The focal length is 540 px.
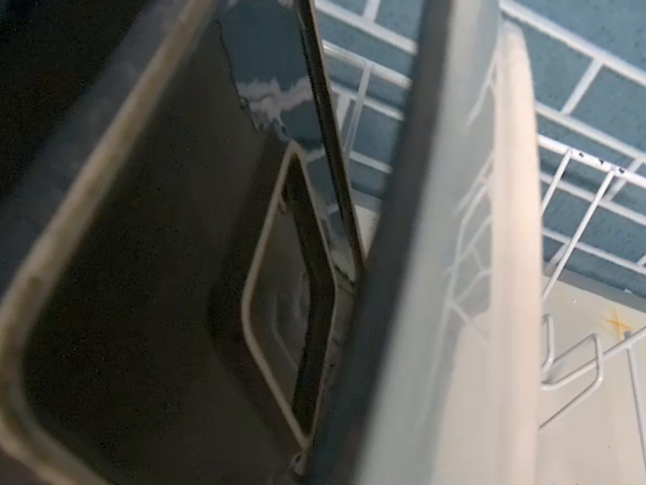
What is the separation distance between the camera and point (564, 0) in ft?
0.96

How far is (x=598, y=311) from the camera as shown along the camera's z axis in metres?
0.37

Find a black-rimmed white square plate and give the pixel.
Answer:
[420,427]

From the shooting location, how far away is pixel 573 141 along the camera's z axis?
346mm

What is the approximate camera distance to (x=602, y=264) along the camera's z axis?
41.2 centimetres

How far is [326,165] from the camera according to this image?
0.18m

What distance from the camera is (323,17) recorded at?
326 millimetres
